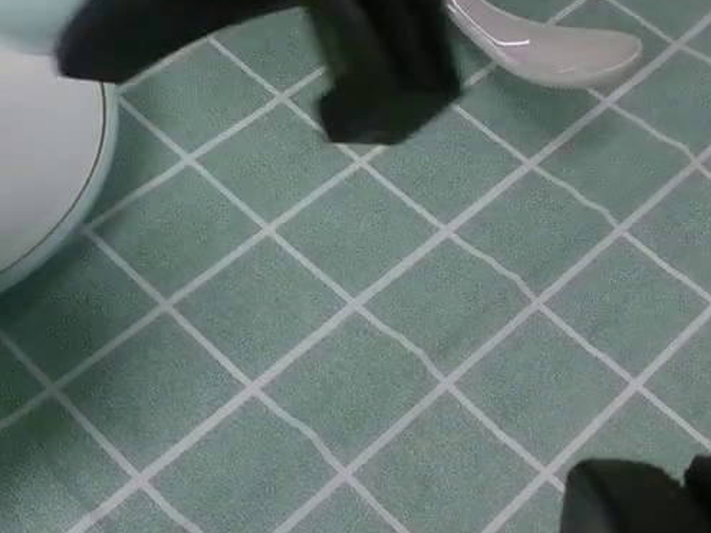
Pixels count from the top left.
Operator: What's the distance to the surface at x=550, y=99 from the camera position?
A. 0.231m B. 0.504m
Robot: B
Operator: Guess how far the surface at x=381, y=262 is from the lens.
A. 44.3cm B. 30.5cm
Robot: A
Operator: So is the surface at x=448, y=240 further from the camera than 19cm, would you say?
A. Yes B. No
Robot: A
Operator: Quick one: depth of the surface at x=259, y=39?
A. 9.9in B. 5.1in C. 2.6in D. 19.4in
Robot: D
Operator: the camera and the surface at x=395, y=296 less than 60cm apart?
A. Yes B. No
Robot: A
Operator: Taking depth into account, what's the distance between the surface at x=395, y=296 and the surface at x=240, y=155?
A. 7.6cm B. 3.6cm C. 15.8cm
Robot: A
